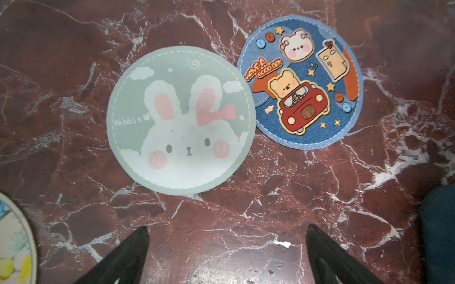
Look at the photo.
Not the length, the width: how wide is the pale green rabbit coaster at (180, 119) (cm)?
Something like 17.9cm.
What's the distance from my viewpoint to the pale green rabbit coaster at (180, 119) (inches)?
I'd say 7.8in.
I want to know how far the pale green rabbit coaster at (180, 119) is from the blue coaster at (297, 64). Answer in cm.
Around 17.5cm, point to point.
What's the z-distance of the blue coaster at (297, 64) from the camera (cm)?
I'd estimate 22.3cm.
